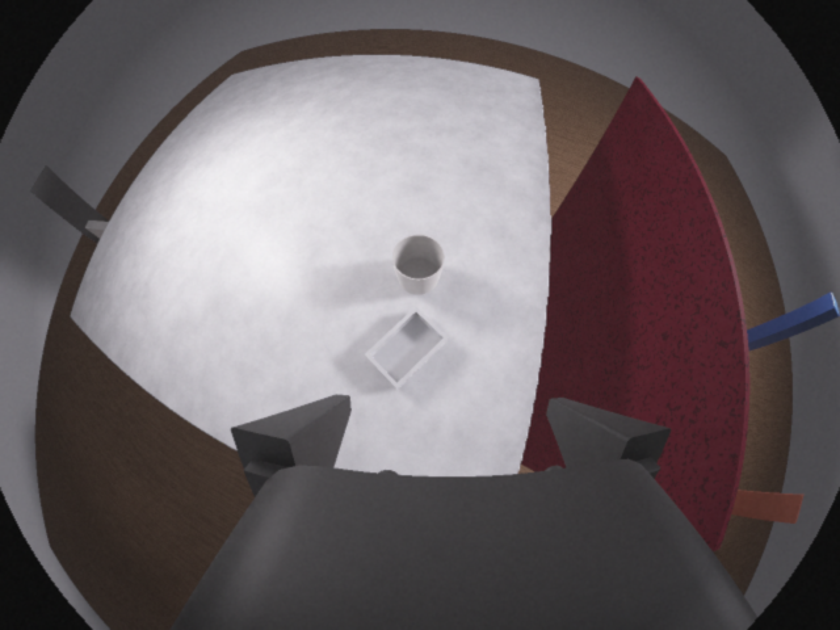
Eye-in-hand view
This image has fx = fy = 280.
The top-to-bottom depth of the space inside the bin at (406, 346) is 0.017 m.
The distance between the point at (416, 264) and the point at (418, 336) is 0.113 m.
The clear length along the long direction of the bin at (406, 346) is 0.086 m.
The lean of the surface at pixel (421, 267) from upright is 89 deg.
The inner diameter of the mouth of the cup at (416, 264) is 0.067 m.
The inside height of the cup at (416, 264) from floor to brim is 0.058 m.
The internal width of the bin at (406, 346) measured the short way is 0.052 m.
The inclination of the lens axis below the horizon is 72 deg.
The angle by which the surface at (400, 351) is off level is 0 deg.
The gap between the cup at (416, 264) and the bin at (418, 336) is 0.024 m.
